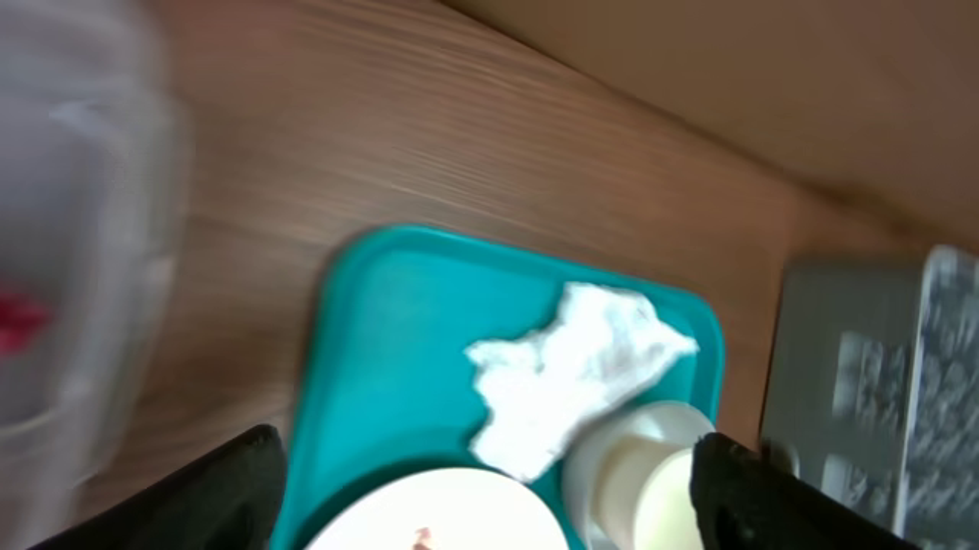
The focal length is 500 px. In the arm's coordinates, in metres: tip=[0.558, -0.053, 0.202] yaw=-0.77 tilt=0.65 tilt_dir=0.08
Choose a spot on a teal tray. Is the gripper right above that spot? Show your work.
Teal tray: at (430, 291)
Going straight down, the gripper lands at: (329, 341)
Error right in the picture ~ 0.060 m
Error up in the picture ~ 0.027 m
Picture right, in the arm's axes = (cos(yaw), sin(yaw)) = (cos(-0.77), sin(-0.77)) = (0.718, -0.696)
Picture up, in the arm's axes = (-sin(yaw), cos(yaw)) = (0.696, 0.718)
Move = error right * picture right + error up * picture up = 0.060 * (0.718, -0.696) + 0.027 * (0.696, 0.718) = (0.062, -0.022) m
Goal = tip + move = (0.558, -0.053) + (0.062, -0.022) = (0.620, -0.075) m
Distance to move = sqrt(0.062**2 + (-0.022)**2) = 0.066 m
Lined up (within 0.02 m)? 0.066 >= 0.02, so no
